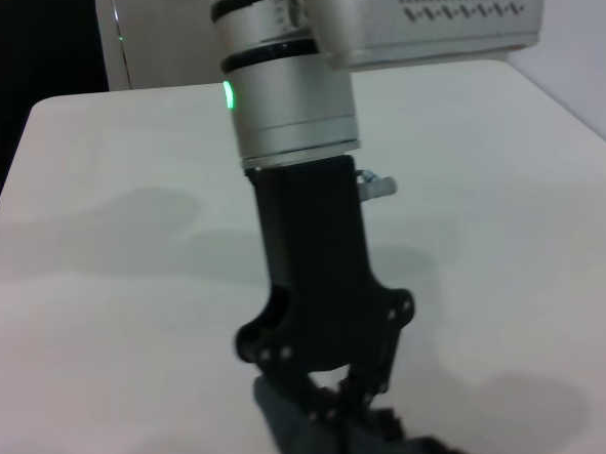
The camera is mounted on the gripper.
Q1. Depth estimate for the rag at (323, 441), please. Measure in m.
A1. 0.267 metres

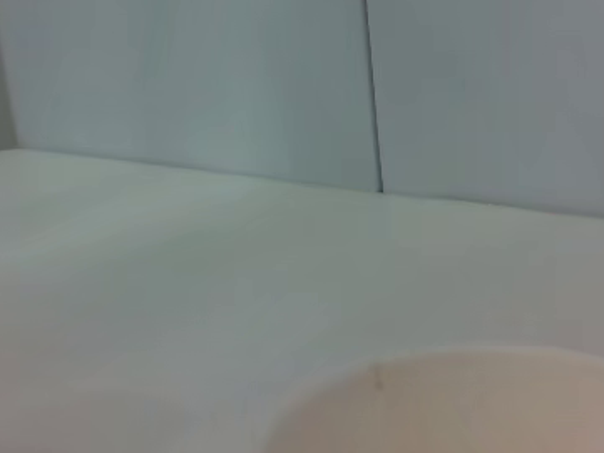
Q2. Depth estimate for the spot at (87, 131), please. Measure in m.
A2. 0.769 metres

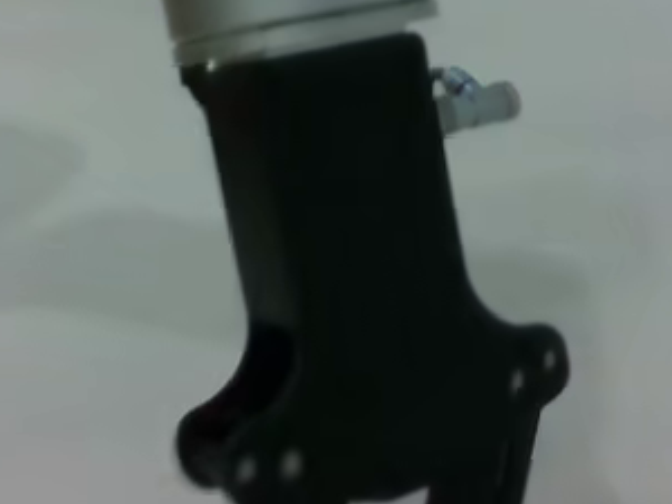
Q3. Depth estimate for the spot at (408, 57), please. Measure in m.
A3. 0.262 metres

